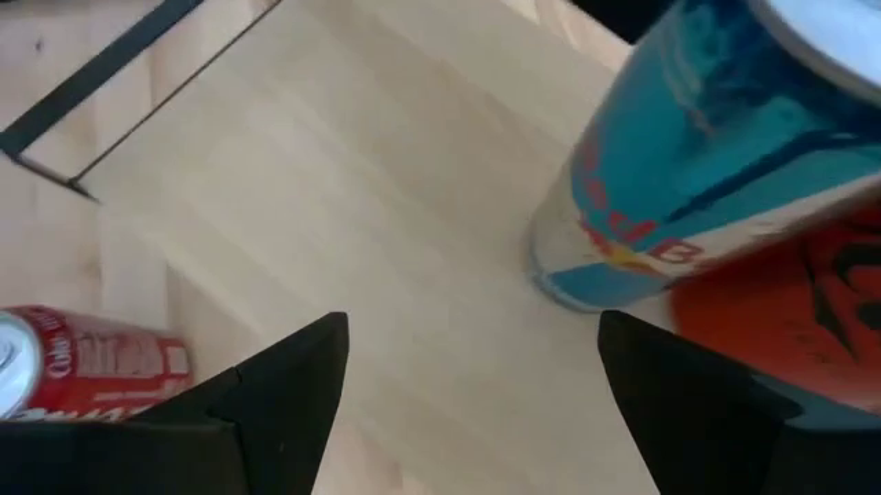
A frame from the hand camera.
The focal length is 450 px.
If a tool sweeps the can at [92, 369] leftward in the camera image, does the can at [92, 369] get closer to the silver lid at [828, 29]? no
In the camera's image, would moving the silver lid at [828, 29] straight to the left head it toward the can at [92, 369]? yes
